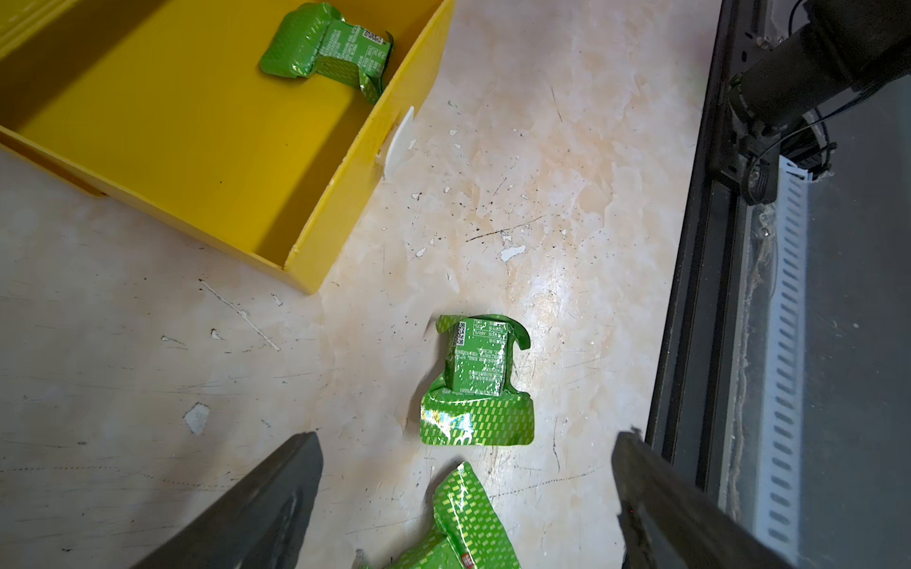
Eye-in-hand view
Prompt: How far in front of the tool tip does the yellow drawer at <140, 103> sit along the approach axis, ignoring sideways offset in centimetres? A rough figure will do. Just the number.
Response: 15

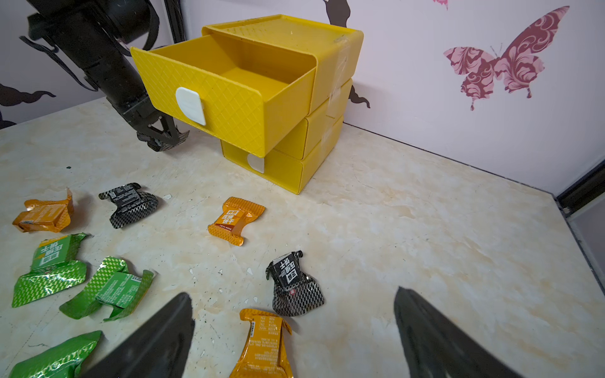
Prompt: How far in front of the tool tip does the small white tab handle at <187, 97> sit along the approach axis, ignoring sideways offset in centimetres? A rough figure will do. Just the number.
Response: 17

